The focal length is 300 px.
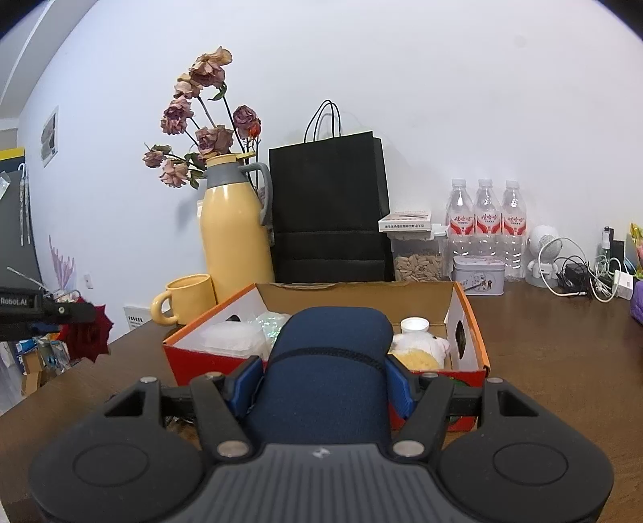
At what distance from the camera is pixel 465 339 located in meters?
0.287

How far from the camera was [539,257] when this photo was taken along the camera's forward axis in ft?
1.685

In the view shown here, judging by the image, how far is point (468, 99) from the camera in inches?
20.16

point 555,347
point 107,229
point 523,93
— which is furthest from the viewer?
point 107,229

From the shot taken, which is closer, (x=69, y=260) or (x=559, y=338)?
(x=559, y=338)

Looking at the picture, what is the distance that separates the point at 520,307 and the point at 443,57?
1.877ft

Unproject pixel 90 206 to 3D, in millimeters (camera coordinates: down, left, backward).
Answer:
(-412, 1137, -1101)

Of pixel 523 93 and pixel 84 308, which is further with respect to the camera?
pixel 523 93

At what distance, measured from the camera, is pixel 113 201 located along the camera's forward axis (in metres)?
1.021

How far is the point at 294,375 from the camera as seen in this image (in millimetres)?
109

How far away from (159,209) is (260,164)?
2.014 ft

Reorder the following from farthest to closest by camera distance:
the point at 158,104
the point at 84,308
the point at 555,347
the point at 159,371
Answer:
the point at 158,104, the point at 159,371, the point at 555,347, the point at 84,308

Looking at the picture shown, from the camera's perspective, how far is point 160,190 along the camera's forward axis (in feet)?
2.961

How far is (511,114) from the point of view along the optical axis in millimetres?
484

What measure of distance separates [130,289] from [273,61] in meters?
1.079

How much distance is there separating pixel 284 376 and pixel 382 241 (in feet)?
1.666

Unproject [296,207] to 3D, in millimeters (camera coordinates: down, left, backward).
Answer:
(-182, 56, -641)

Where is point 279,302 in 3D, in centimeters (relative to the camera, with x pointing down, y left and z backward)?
(2.1, 7.0, -49.5)

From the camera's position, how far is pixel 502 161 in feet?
1.747

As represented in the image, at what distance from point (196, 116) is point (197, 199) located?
0.891ft

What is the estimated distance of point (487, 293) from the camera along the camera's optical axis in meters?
0.516

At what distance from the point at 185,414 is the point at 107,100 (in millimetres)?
1510

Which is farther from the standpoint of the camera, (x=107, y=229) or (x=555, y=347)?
(x=107, y=229)
